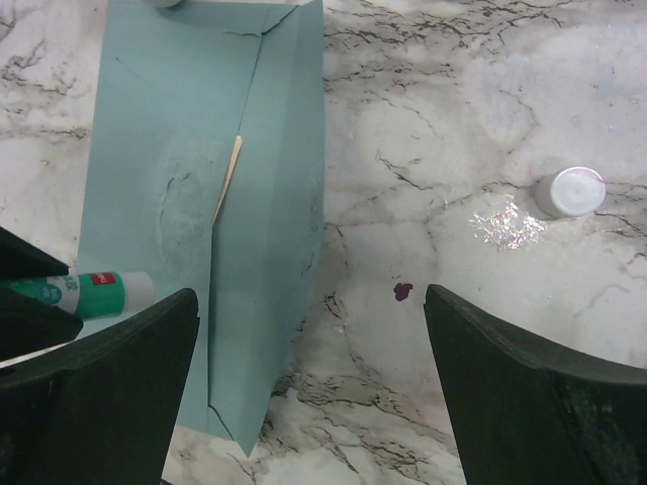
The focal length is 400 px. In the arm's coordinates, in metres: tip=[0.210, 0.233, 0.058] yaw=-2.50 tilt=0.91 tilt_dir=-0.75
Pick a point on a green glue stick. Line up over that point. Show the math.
Green glue stick: pixel (93, 295)
Spot straight below the gripper: (336, 287)
Gap right in the image ≈ -0.081 m
Gap up in the image ≈ 0.002 m
Image right, in the arm's axes = (cos(yaw), sin(yaw)) = (cos(-2.50), sin(-2.50)) = (-0.801, -0.598)
Image up, in the arm's axes = (-sin(yaw), cos(yaw)) = (0.598, -0.801)
Move = gap right × image right + gap up × image up = -0.081 × (-0.801, -0.598) + 0.002 × (0.598, -0.801) = (0.066, 0.047) m
New position = tip + move = (0.210, 0.233) + (0.066, 0.047) = (0.276, 0.280) m
Length of the move = √(0.066² + 0.047²) = 0.081 m
Lined up to begin with (within 0.02 m)? 0.081 ≥ 0.02, so no
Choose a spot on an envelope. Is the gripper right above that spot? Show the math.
Envelope: pixel (196, 75)
Spot straight below the gripper: (336, 287)
Gap right in the image ≈ -0.070 m
Gap up in the image ≈ 0.110 m
Image right, in the arm's axes = (cos(yaw), sin(yaw)) = (cos(-2.50), sin(-2.50)) = (-0.801, -0.598)
Image up, in the arm's axes = (-sin(yaw), cos(yaw)) = (0.598, -0.801)
Move = gap right × image right + gap up × image up = -0.070 × (-0.801, -0.598) + 0.110 × (0.598, -0.801) = (0.122, -0.046) m
New position = tip + move = (0.210, 0.233) + (0.122, -0.046) = (0.332, 0.187) m
Length of the move = √(0.122² + (-0.046)²) = 0.130 m
Lined up (within 0.02 m)? 0.130 ≥ 0.02, so no
